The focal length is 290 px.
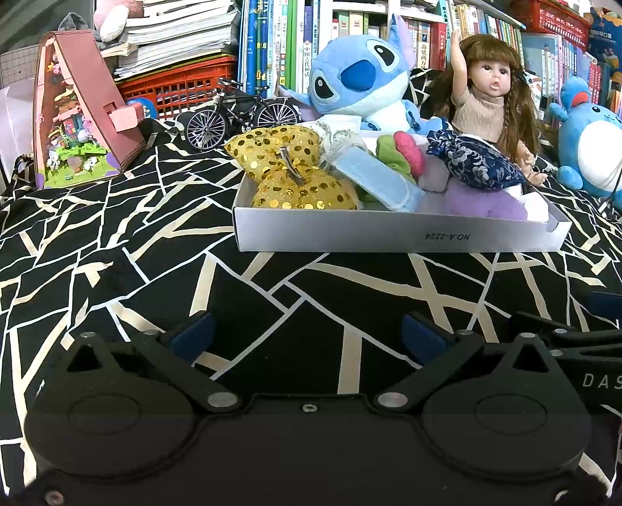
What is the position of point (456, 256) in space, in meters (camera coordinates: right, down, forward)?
(0.113, 0.008, 0.203)

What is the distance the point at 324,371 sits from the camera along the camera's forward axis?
133 millimetres

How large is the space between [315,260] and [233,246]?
0.061 metres

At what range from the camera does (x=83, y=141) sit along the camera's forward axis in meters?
0.304

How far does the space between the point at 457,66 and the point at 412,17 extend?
138mm

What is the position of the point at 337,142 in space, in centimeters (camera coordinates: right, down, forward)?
(2.5, -9.0, 24.2)

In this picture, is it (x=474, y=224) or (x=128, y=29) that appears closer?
(x=474, y=224)

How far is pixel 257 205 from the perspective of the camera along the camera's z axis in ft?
0.647

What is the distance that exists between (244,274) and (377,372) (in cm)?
10.3

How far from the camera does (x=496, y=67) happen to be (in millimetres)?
305

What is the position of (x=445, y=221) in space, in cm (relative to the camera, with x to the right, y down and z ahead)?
(9.5, -1.7, 18.8)

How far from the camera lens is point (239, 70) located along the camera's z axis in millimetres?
405

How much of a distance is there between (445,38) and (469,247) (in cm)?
41.1

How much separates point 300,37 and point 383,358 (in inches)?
19.02

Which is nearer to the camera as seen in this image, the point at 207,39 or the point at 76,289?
the point at 76,289

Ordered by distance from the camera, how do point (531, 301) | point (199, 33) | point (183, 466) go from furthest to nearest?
1. point (199, 33)
2. point (531, 301)
3. point (183, 466)

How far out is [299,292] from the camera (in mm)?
175

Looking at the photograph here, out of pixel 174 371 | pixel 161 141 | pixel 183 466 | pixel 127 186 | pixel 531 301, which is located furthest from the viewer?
pixel 161 141

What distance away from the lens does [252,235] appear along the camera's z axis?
0.194m

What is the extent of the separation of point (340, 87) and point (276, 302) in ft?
0.976

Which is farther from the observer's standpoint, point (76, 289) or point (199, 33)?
point (199, 33)

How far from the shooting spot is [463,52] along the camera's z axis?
329mm

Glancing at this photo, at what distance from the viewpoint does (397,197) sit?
219 millimetres
